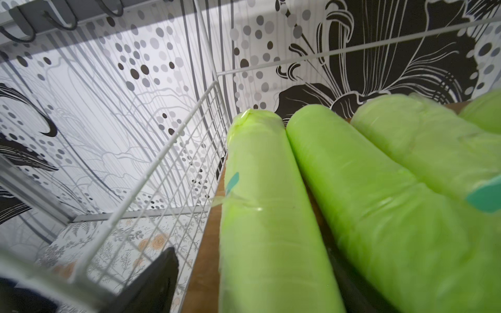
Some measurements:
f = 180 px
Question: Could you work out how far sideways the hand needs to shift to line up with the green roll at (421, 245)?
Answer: For the green roll at (421, 245): 0.061 m right.

